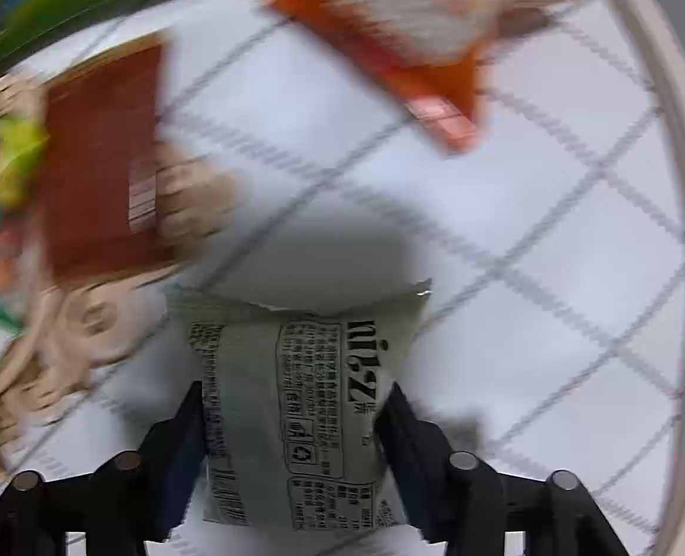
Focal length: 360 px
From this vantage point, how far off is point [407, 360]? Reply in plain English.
Somewhere near 4.2 in.
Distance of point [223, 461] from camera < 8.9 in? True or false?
True.
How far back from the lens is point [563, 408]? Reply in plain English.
I'd estimate 4.3 in.
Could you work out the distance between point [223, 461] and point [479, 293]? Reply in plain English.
Close to 3.6 in.
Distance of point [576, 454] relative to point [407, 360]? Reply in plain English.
I'd say 3.4 in.
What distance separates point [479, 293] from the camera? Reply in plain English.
About 4.2 in.
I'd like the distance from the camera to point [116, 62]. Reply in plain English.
The camera is 3.8 in from point [116, 62].
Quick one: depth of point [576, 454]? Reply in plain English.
About 4.3 in.
